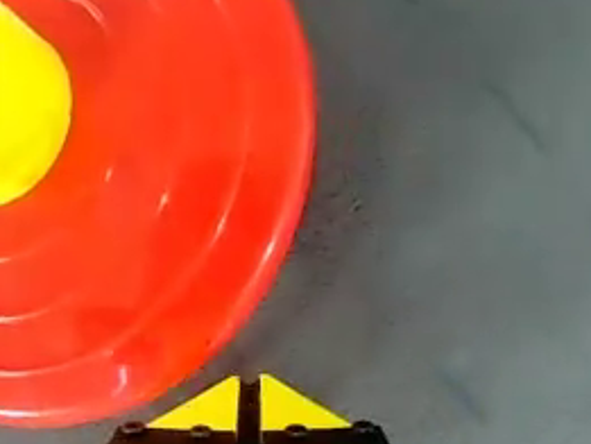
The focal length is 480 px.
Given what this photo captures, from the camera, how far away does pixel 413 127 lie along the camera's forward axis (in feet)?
0.468

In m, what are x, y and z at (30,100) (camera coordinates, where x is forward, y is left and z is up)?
(0.084, 0.053, 0.025)

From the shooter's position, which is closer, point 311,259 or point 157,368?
point 157,368

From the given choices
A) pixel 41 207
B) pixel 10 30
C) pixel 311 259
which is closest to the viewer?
pixel 10 30

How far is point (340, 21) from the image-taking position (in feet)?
0.458

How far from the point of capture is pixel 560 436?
0.151m

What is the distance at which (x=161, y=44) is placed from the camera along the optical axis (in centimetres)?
11.0

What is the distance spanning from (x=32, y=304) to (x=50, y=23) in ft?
0.238

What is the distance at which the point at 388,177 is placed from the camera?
0.141 metres

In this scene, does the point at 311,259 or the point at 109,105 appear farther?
the point at 311,259

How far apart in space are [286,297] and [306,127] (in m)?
0.049

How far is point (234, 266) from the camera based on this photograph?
113 mm

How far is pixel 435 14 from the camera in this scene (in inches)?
5.68

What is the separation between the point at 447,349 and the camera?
0.144m

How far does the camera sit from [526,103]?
14.9 cm

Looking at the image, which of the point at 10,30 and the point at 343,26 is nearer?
the point at 10,30

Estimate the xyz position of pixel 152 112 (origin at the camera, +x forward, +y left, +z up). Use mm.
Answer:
(110, 34, 26)

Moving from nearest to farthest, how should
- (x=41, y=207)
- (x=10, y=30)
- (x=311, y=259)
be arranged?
(x=10, y=30) → (x=41, y=207) → (x=311, y=259)

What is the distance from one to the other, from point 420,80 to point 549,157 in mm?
54

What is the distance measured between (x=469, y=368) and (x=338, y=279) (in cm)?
5.5

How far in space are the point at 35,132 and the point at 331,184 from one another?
82mm

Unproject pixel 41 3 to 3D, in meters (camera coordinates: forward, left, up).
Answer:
(0.105, 0.067, 0.058)

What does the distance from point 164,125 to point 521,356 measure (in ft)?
0.444
